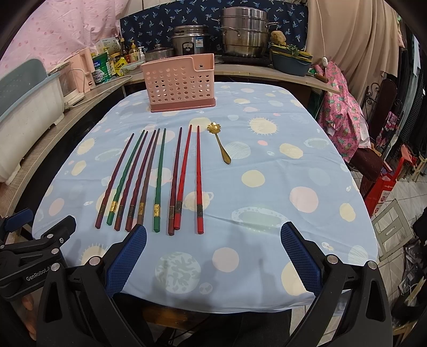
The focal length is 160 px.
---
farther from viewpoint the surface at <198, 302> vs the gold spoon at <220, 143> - the gold spoon at <220, 143>
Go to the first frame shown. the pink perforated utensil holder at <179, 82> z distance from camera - 361 mm
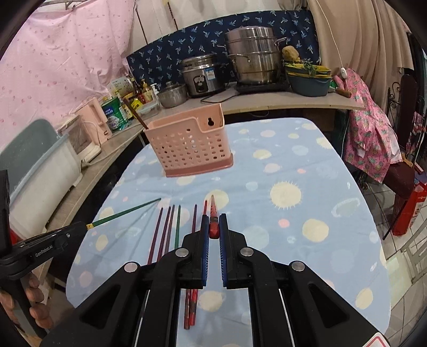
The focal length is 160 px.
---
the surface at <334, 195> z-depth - 258 mm
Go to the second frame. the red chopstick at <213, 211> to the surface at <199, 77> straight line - 808 mm
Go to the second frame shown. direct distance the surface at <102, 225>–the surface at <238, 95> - 820 mm
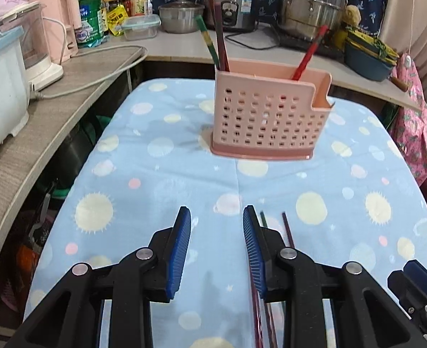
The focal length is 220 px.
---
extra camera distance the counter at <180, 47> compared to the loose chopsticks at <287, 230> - 334 mm
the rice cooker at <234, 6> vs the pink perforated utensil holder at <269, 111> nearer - the pink perforated utensil holder
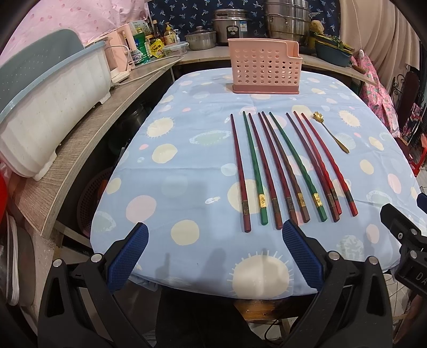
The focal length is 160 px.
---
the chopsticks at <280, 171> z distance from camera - 221 mm
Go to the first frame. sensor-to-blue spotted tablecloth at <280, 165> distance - 262 mm
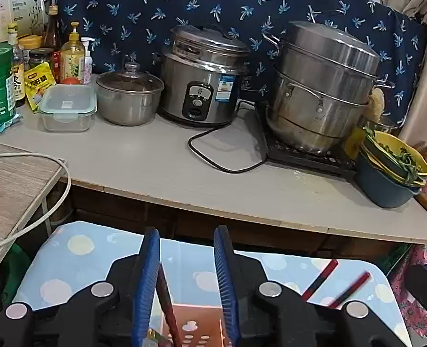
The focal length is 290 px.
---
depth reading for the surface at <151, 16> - 891 mm
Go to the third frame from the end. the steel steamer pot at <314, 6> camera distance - 540 mm
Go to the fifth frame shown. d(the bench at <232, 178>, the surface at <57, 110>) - 442 mm
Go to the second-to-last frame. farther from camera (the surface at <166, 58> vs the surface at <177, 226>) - the surface at <166, 58>
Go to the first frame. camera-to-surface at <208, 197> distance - 229 mm
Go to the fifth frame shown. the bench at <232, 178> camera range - 655 mm
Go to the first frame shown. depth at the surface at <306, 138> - 314 mm
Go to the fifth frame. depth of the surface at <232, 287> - 86 mm
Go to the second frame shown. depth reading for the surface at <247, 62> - 642 mm
